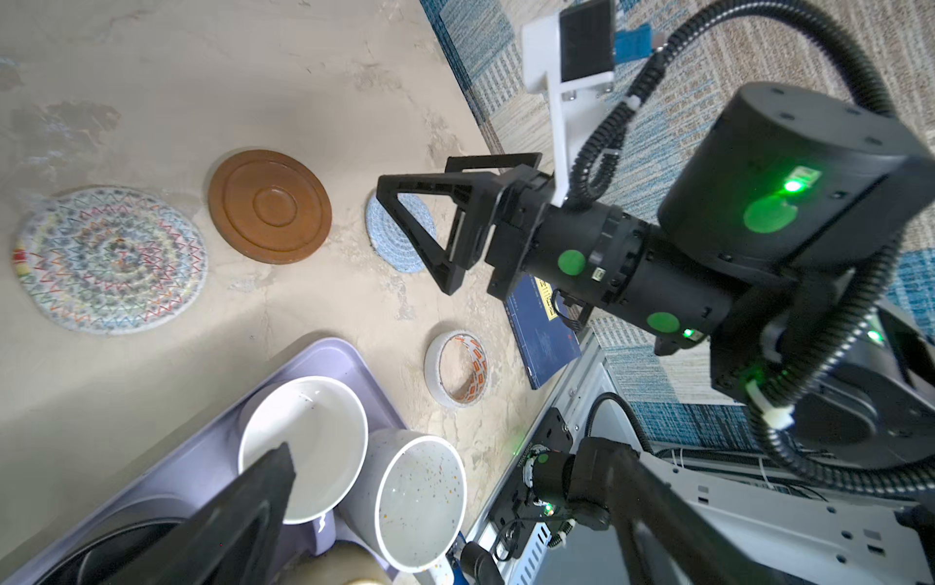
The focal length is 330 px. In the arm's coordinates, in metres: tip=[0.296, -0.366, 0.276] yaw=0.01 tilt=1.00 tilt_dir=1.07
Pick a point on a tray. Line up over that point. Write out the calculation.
Tray: pixel (196, 470)
Where the gripper would land: (263, 435)
Error right in the image ≈ -0.042 m
Error up in the image ≈ -0.022 m
Image right, in the arm's axes = (cos(yaw), sin(yaw)) = (cos(0.01), sin(0.01)) = (1.000, 0.010)
Image up, in the arm's axes = (-sin(yaw), cos(yaw)) = (-0.010, 1.000)
Move = error right × image right + error up × image up = -0.042 × (1.000, 0.010) + (-0.022) × (-0.010, 1.000) = (-0.042, -0.022) m
New position = tip + move = (0.296, -0.366) + (-0.042, -0.022) = (0.254, -0.388) m
Distance to move = √((-0.042)² + (-0.022)²) = 0.047 m
Already lined up (within 0.02 m)? 0.047 ≥ 0.02, so no
